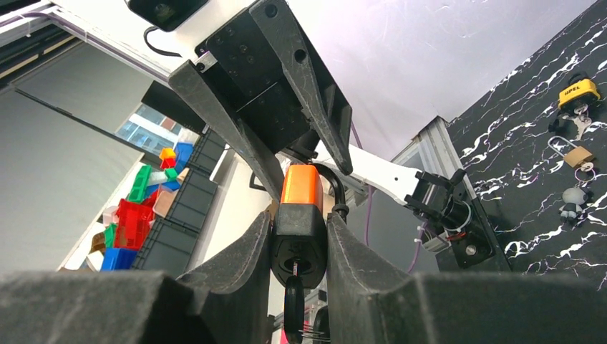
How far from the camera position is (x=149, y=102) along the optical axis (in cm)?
91.5

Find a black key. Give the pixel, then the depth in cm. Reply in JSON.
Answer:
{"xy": [293, 309], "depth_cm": 11.2}

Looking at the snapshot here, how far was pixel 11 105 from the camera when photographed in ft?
8.30

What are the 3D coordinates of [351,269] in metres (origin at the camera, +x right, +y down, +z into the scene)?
(0.012, 0.023, 0.077)

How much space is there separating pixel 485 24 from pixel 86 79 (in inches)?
140.47

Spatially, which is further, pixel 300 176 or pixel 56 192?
pixel 56 192

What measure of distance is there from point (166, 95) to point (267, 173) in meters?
0.83

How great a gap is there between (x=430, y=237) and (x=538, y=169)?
9.14 inches

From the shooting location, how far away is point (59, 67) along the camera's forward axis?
2959mm

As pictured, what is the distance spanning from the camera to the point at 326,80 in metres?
0.23

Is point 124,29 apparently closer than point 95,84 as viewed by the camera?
Yes

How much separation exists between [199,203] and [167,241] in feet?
1.50

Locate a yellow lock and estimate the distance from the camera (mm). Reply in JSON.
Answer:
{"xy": [580, 92], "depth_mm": 498}

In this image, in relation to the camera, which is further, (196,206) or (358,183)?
(196,206)

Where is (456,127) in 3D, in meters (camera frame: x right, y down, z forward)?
(0.374, -0.116, 0.758)

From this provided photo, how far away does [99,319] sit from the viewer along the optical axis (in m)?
0.03

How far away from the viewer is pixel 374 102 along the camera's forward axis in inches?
32.05

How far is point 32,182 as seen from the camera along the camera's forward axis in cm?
230.0

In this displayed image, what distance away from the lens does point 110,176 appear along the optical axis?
8.713 ft
